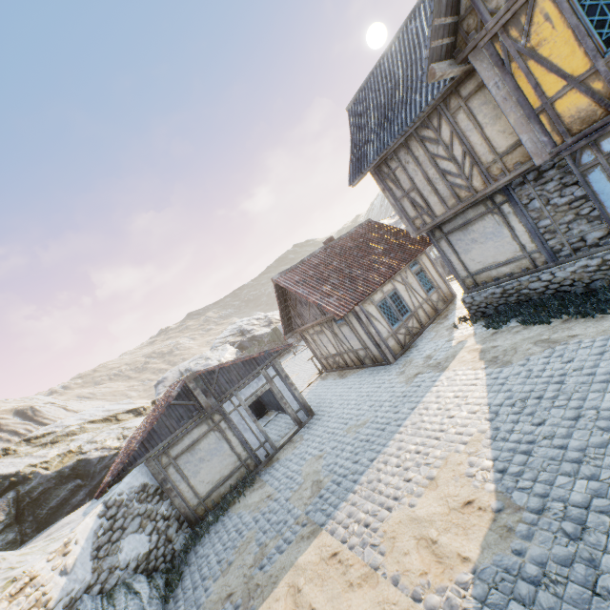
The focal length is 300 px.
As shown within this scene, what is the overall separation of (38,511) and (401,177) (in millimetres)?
24520

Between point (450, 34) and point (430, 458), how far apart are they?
9.47 m

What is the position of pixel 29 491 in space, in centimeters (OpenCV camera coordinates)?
(-1521, 1027, 1681)

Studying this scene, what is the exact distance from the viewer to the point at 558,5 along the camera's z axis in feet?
18.7

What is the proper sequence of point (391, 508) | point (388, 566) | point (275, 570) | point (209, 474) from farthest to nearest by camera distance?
point (209, 474) > point (275, 570) > point (391, 508) > point (388, 566)

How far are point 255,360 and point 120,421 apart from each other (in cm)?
1830

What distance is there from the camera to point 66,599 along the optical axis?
7.00 metres

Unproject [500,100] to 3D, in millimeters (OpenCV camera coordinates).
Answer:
(4493, -4690, 6996)

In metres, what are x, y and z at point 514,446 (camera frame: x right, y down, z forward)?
(3.96, 2.68, 5.78)

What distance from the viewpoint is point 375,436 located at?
29.3 feet

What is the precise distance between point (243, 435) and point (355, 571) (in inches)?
276

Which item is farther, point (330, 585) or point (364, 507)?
point (364, 507)

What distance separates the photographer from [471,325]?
1160cm

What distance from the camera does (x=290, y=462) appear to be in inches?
420

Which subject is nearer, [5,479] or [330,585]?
[330,585]

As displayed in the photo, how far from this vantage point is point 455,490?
5.71m

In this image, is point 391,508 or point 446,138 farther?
point 446,138

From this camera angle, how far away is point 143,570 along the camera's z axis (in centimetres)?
852

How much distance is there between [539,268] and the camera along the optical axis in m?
9.50

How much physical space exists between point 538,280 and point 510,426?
220 inches

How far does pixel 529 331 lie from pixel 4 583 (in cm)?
1493

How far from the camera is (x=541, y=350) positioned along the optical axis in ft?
25.5

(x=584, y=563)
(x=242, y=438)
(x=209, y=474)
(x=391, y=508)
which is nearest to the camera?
(x=584, y=563)
